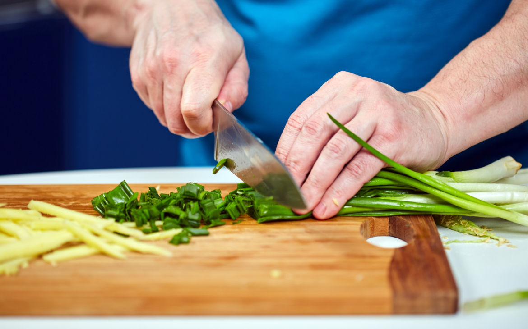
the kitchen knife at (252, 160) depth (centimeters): 43.3
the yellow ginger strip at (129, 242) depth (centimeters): 35.9
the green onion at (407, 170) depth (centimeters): 42.1
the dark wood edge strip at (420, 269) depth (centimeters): 33.7
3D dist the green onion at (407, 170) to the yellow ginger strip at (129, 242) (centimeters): 22.3
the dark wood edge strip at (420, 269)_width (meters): 0.039
